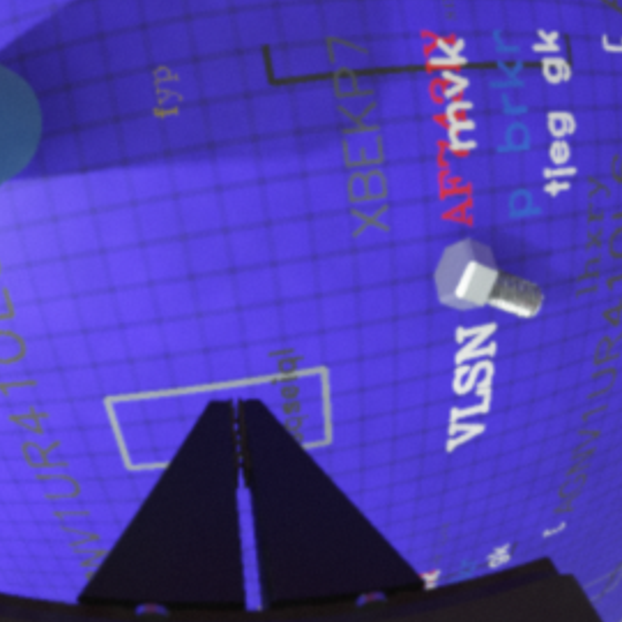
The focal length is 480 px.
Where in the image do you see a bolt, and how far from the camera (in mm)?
(475, 277), 226 mm

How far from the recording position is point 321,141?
0.715ft

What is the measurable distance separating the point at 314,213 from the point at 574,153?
6.48 inches

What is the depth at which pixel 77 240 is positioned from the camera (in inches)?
8.36

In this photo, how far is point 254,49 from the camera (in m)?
0.20

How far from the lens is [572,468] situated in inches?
13.88

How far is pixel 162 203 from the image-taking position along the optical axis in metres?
0.21

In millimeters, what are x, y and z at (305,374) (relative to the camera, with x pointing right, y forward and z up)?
(-3, 264, -35)

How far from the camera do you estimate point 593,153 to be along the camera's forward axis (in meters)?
0.25

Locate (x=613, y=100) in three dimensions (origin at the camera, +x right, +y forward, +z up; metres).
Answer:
(0.196, 0.240, 0.121)

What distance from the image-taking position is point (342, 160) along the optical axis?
22.3cm

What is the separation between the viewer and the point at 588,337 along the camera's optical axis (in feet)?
0.98
